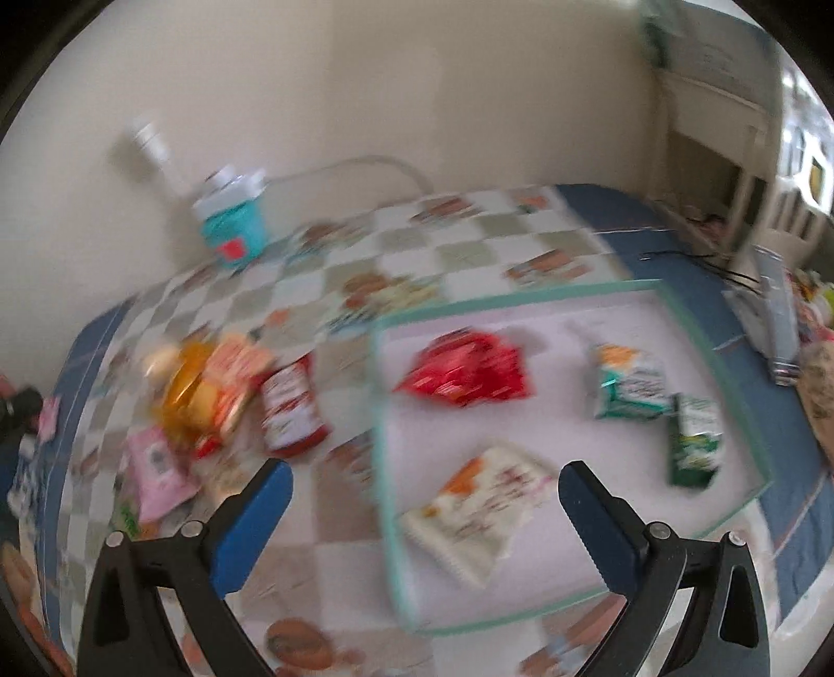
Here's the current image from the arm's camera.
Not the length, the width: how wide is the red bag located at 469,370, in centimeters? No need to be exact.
About 5 cm.
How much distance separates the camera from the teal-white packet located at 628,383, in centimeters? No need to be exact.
20 cm.
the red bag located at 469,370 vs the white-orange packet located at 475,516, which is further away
That's the red bag.
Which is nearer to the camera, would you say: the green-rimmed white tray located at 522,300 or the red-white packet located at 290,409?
I'd say the red-white packet.
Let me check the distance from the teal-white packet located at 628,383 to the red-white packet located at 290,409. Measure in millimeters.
Roughly 251 mm.
